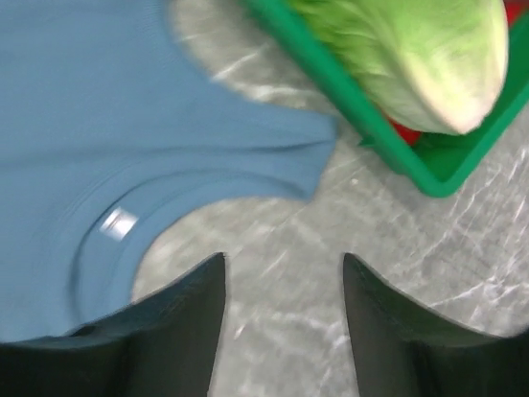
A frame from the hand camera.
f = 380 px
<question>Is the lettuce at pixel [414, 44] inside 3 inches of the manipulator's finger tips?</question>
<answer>No.</answer>
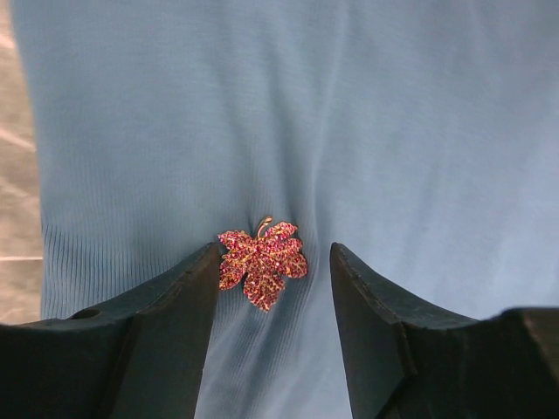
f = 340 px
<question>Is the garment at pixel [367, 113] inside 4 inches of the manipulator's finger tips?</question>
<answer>Yes.</answer>
